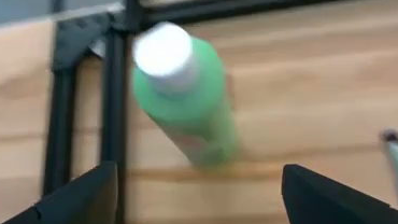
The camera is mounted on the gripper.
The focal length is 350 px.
1. Is the green paint bottle seen at column 187, row 97 at a distance of less than 20 cm from the tips of the gripper fingers?
Yep.
